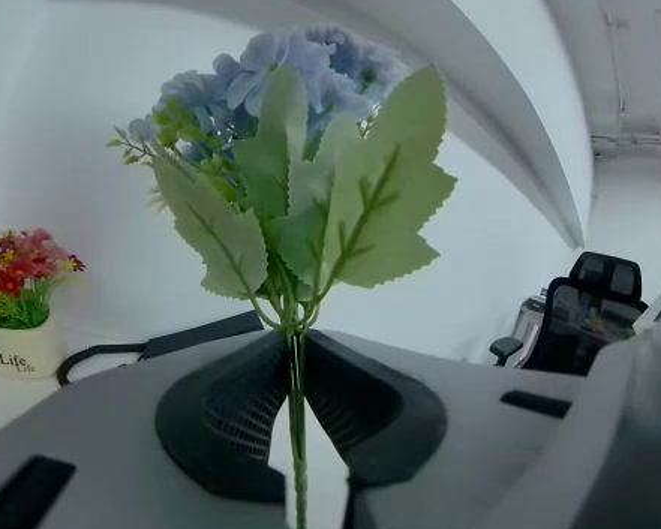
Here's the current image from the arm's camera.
| farther from lens, the spot at [285, 282] or the spot at [134, 233] | the spot at [134, 233] |
| nearer item, the spot at [111, 246] vs the spot at [465, 89] | the spot at [111, 246] |
| distance camera to the spot at [306, 282] | 10.5 centimetres |
